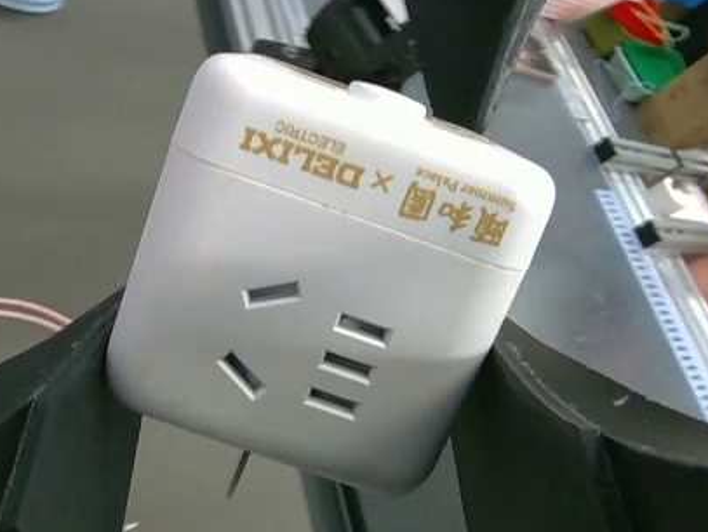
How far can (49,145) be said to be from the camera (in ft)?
1.499

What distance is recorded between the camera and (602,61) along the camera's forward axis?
3.285 m

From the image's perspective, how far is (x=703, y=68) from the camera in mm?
2947

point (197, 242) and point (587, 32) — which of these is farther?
point (587, 32)

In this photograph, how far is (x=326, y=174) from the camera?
0.311 ft

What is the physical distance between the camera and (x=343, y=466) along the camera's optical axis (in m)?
0.110

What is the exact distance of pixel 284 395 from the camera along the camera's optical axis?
0.105m

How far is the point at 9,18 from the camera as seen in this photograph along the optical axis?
0.483m

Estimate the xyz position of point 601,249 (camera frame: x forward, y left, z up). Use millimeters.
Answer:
(813, -283, 21)

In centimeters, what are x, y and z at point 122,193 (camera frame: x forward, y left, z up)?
(47.5, 16.7, 5.2)

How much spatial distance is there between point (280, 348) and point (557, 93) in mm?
926

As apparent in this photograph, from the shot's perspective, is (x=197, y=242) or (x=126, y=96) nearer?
(x=197, y=242)

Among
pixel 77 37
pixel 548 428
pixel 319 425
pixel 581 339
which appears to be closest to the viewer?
pixel 548 428

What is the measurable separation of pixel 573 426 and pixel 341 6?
0.477 meters

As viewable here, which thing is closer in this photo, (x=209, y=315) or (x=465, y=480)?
(x=209, y=315)

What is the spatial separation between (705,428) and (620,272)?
77.9 centimetres

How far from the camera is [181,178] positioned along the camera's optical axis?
0.312ft

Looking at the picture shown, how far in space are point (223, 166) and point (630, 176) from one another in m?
0.940

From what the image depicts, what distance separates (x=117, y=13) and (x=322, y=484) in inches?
16.31

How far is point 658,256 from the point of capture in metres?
0.875

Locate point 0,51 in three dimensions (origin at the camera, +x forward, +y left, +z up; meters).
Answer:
(0.467, 0.260, 0.158)

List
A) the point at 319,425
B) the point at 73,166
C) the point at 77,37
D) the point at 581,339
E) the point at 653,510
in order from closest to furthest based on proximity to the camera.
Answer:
the point at 653,510 < the point at 319,425 < the point at 73,166 < the point at 77,37 < the point at 581,339

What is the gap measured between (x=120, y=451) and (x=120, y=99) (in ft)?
1.468
